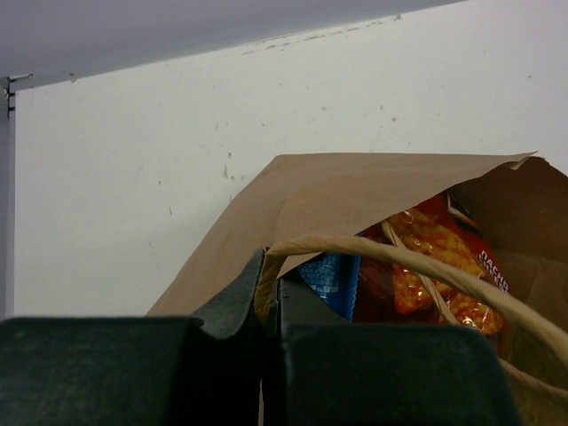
- Tell me the distance between the camera and pixel 497,222. Report lengths in m.
- 0.208 metres
- Tell me the distance between the camera and pixel 175,260. Report lengths in m.
- 0.456 metres
- Tell me the distance between the camera and pixel 279,271. Report lengths in m.
- 0.115 metres
